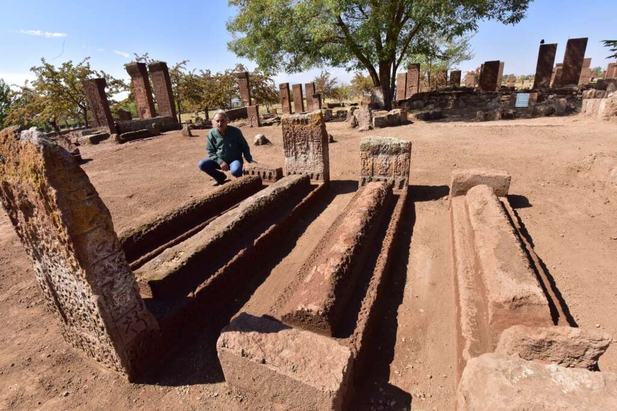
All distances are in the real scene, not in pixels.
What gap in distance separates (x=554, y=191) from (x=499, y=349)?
423 centimetres

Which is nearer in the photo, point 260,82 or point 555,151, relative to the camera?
point 555,151

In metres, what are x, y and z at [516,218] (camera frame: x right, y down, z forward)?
(2.73, 0.17, 3.99)

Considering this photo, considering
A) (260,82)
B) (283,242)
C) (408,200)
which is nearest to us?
(283,242)

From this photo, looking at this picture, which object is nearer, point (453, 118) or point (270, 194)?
point (270, 194)

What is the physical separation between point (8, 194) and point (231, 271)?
172cm

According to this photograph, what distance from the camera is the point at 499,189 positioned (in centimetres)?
421

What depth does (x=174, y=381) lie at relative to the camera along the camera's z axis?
2.05 metres

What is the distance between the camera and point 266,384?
1741 millimetres

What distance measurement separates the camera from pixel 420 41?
14.9 m

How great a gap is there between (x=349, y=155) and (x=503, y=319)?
6248 mm

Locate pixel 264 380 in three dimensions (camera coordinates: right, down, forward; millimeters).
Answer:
(-250, 1002, 1739)

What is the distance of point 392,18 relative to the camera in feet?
42.4

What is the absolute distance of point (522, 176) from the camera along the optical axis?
551 cm

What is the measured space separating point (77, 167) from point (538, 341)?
2.68m

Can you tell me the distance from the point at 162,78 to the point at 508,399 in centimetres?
1774

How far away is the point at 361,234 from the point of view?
3072 mm

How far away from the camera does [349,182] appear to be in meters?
5.89

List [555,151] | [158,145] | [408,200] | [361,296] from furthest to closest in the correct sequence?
1. [158,145]
2. [555,151]
3. [408,200]
4. [361,296]

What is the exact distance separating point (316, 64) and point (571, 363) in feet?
52.3

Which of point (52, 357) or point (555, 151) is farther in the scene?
point (555, 151)

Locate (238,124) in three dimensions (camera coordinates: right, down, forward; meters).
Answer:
(-3.70, -4.29, 16.19)

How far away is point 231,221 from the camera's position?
3.45 metres
